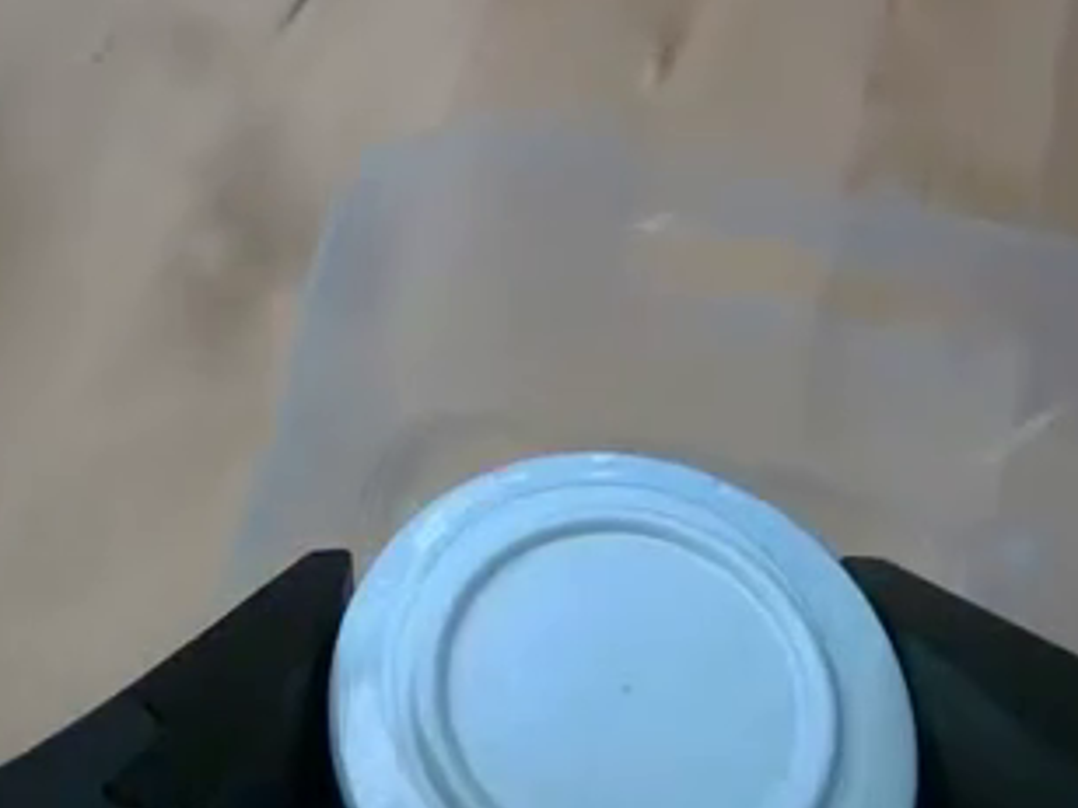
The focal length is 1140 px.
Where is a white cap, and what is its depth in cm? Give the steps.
Location: (628, 753)
Opposite edges: (334, 738), (911, 738)
Span in the image = 911 - 334 = 577 px
Actual span ~ 4.1 cm
Distance from the camera = focal length * actual span / span in the image = 1140 * 4.1 / 577 = 8.1 cm
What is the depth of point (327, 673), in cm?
8.6
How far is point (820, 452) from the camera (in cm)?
23.7
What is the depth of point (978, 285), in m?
0.255
